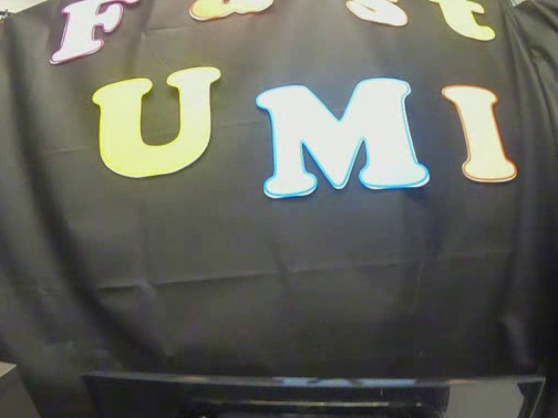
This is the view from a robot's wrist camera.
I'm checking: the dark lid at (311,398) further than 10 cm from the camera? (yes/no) yes
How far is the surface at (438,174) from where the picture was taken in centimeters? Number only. 77.8
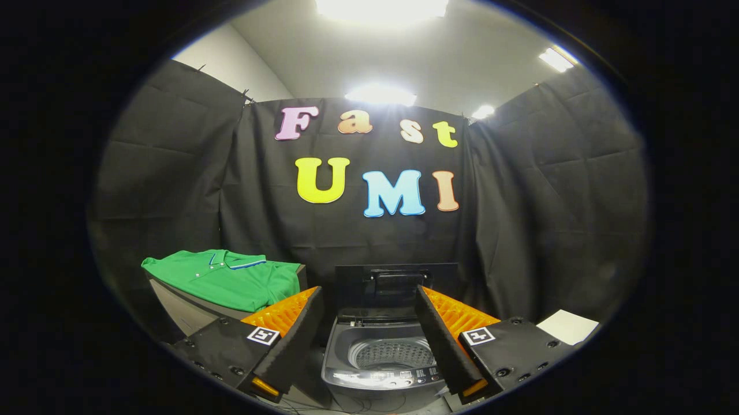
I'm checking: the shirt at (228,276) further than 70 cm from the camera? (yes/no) no
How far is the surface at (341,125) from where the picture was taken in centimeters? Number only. 112.2
